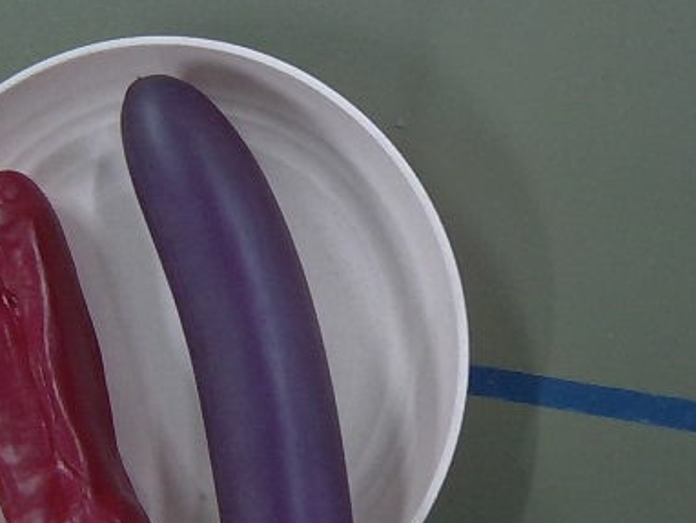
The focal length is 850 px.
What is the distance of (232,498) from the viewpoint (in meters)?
0.240

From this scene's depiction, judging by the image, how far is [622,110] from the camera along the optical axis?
0.269m

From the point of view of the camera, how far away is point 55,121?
29.4 centimetres

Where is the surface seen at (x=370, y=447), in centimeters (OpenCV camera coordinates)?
(0.8, 6.1, 27.6)

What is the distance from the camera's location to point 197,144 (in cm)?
25.9

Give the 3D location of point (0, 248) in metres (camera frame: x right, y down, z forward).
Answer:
(-0.109, -0.004, 0.277)

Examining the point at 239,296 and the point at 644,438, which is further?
the point at 644,438

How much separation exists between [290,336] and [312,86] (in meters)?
0.077

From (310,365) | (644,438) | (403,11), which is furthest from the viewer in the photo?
(403,11)

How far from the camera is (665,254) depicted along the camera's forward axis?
26.5cm

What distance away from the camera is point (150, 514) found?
0.292 metres

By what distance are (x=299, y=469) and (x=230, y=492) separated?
0.021 meters

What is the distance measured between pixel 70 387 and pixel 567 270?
0.530 ft

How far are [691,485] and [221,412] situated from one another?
0.150 meters

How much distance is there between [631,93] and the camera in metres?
0.269

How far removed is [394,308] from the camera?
275 mm

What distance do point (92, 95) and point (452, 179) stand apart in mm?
122

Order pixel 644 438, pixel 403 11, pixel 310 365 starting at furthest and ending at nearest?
pixel 403 11
pixel 644 438
pixel 310 365

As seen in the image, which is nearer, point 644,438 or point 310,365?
point 310,365

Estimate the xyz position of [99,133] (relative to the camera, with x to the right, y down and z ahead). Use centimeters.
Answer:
(-8.4, -4.3, 29.7)

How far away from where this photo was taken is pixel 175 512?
29.0 centimetres

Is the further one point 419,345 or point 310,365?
point 419,345

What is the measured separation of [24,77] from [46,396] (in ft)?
0.332
